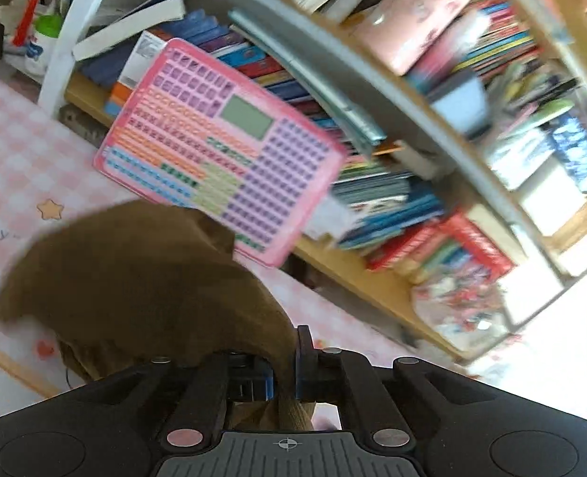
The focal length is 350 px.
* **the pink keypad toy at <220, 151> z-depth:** 46.9 cm
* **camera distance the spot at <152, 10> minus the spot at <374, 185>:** -19.0 cm
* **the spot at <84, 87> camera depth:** 46.9 cm
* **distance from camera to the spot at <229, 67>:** 44.1 cm
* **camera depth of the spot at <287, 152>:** 49.2 cm
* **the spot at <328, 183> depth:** 51.8 cm
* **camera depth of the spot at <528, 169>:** 42.8 cm
